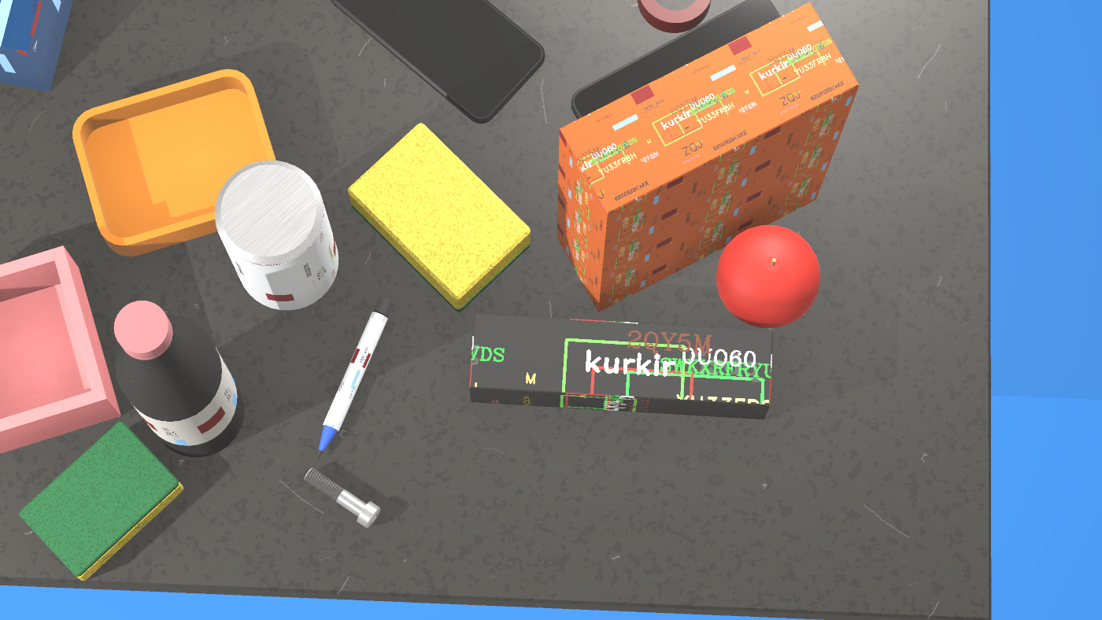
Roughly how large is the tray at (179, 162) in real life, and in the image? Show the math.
True size: about 12.1 cm
Edge pixels: (87, 190), (267, 136)
Size in the image = sqrt((267 - 87)^2 + (190 - 136)^2) = 188 px
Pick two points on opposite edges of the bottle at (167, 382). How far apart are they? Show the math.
True size: about 5.8 cm
Edge pixels: (135, 407), (215, 347)
Size in the image = sqrt((215 - 135)^2 + (407 - 347)^2) = 100 px
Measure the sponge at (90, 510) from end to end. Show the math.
True size: about 8.5 cm
Edge pixels: (50, 548), (152, 454)
Size in the image = sqrt((152 - 50)^2 + (548 - 454)^2) = 139 px
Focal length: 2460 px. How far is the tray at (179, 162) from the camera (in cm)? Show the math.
Depth = focal length * true size / size in the image = 2460 * 12.1 / 188 = 158.3 cm
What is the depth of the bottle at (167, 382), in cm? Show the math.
Depth = focal length * true size / size in the image = 2460 * 5.8 / 100 = 142.7 cm
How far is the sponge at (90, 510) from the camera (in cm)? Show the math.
Depth = focal length * true size / size in the image = 2460 * 8.5 / 139 = 150.4 cm
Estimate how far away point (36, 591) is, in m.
2.291
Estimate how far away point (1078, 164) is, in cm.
239.6
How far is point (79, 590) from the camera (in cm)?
229.1
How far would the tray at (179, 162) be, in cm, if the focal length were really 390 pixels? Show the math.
Depth = focal length * true size / size in the image = 390 * 12.1 / 188 = 25.1 cm
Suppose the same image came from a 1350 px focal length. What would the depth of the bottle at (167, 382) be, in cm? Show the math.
Depth = focal length * true size / size in the image = 1350 * 5.8 / 100 = 78.3 cm
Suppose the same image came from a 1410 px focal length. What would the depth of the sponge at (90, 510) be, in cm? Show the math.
Depth = focal length * true size / size in the image = 1410 * 8.5 / 139 = 86.2 cm
